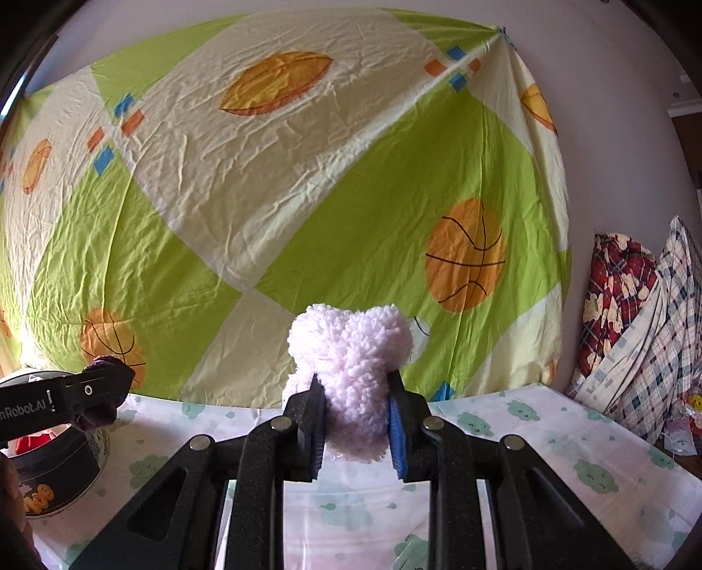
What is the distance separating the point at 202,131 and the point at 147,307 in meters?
0.245

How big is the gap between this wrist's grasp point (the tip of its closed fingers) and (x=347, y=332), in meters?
0.030

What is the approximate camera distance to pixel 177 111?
244 millimetres

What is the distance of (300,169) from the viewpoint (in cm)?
29.5

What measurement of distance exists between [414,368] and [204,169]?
0.392m

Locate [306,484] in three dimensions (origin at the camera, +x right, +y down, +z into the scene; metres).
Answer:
(-0.046, 0.176, 0.215)

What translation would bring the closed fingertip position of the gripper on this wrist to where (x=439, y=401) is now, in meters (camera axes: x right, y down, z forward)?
(0.130, 0.116, 0.249)

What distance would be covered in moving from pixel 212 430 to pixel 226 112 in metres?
0.417

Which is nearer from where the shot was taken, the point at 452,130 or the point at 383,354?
the point at 383,354

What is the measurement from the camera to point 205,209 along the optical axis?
279 mm

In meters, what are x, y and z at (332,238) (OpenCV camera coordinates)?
(-0.027, -0.078, 0.324)

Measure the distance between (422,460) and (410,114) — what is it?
38.6 centimetres

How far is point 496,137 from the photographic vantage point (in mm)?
331

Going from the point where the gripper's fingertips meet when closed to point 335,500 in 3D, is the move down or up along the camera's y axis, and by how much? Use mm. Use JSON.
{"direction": "down", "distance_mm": 143}

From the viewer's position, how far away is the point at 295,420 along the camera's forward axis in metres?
0.078

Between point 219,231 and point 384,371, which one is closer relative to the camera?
point 384,371

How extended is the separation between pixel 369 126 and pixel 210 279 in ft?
0.928

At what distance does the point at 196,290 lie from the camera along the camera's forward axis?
0.297 metres

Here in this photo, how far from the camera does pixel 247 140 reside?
0.897ft

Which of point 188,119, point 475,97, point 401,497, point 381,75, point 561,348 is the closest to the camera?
point 401,497

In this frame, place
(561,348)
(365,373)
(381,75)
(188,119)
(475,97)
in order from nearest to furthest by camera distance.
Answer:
(365,373), (188,119), (381,75), (475,97), (561,348)

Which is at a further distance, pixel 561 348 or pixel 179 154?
pixel 561 348

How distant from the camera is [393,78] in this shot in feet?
0.953

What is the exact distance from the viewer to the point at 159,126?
0.242 metres

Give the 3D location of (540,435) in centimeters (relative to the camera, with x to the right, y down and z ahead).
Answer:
(24.0, 17.3, 25.4)

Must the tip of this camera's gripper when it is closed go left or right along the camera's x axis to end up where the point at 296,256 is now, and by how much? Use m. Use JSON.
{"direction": "left", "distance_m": 0.071}

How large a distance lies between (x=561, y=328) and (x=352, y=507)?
1.330ft
